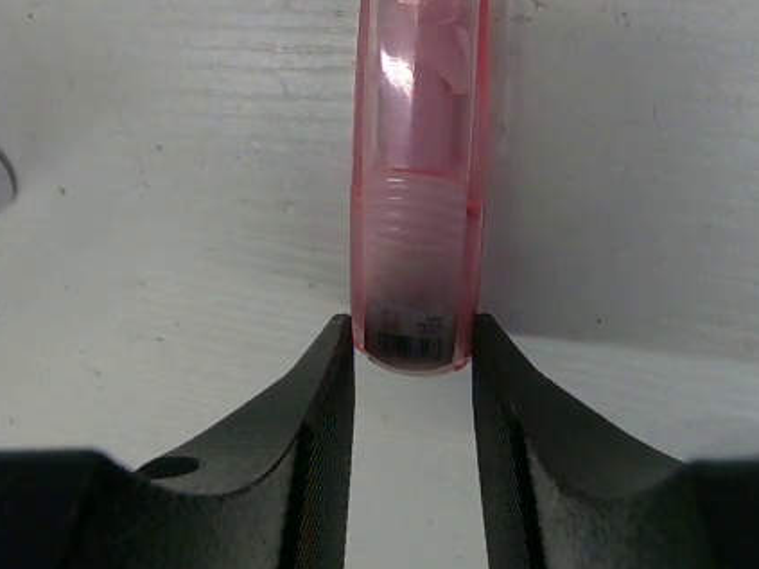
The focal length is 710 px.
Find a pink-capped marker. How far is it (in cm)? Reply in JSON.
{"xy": [422, 35], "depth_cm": 10.7}
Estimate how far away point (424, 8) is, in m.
0.106
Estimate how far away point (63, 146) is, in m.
0.150
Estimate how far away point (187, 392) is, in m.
0.187
